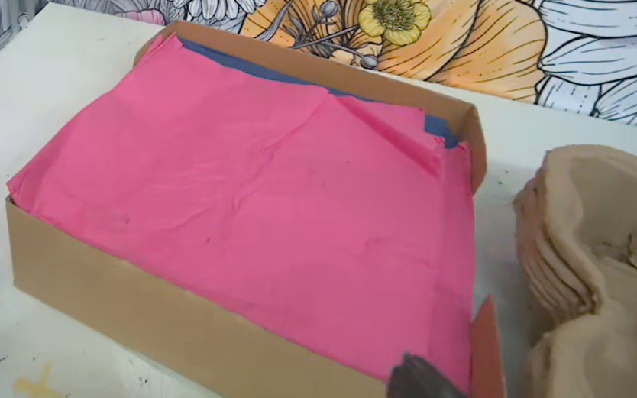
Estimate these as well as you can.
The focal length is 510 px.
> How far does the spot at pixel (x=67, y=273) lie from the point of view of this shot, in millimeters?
220 millimeters
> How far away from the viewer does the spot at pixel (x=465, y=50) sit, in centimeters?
51.6 centimeters
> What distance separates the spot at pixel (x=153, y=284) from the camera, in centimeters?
20.9 centimeters
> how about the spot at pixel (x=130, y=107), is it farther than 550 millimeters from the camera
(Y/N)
N
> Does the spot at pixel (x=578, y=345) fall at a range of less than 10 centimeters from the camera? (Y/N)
N
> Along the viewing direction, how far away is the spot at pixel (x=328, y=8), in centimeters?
48.9 centimeters
